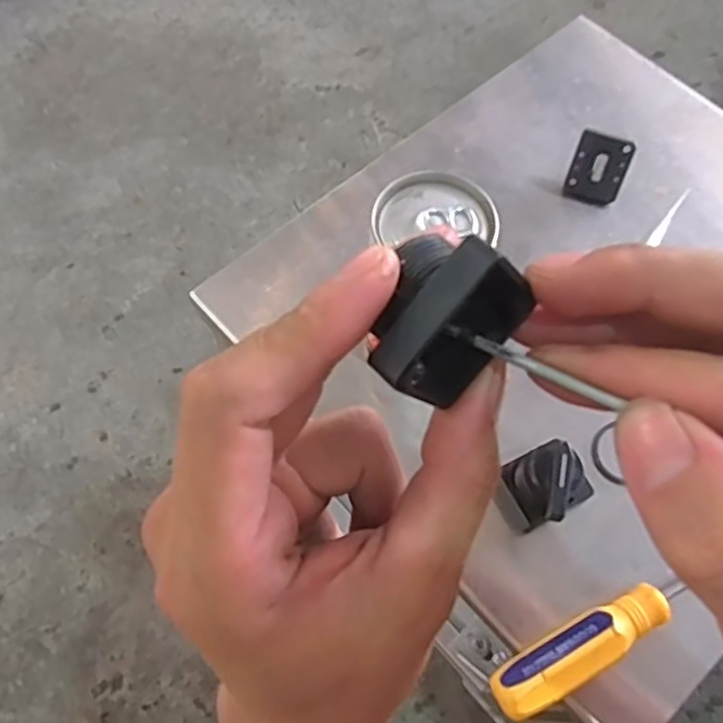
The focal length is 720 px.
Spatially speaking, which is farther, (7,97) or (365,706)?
(7,97)

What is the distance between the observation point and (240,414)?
0.142 m

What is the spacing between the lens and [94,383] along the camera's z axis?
78.1cm

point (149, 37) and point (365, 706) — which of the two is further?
point (149, 37)

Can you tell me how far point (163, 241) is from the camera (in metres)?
0.865

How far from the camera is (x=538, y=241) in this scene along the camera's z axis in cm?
42.0

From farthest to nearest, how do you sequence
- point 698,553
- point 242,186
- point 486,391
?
point 242,186 → point 486,391 → point 698,553

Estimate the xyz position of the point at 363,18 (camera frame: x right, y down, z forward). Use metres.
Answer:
(0.003, -0.505, 1.051)

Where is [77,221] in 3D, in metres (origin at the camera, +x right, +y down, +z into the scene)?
(-0.350, -0.173, 0.883)

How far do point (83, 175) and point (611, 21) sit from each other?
31.43 inches

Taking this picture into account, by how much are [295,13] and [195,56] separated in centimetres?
16.5

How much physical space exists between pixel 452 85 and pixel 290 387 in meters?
0.937

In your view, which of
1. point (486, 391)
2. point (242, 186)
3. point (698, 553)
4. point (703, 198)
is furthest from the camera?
point (242, 186)

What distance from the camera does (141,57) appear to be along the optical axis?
1.024 metres

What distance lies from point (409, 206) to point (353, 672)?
0.190 metres

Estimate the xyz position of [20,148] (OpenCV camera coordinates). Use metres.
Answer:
(-0.450, -0.282, 0.944)

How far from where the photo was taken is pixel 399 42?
1018mm

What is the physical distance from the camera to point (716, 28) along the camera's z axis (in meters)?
1.043

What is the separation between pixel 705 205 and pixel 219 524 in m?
0.392

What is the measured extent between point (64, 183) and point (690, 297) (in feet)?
2.992

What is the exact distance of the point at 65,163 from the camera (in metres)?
0.933

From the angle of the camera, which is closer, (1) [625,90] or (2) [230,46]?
(1) [625,90]

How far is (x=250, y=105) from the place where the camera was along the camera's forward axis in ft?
3.197
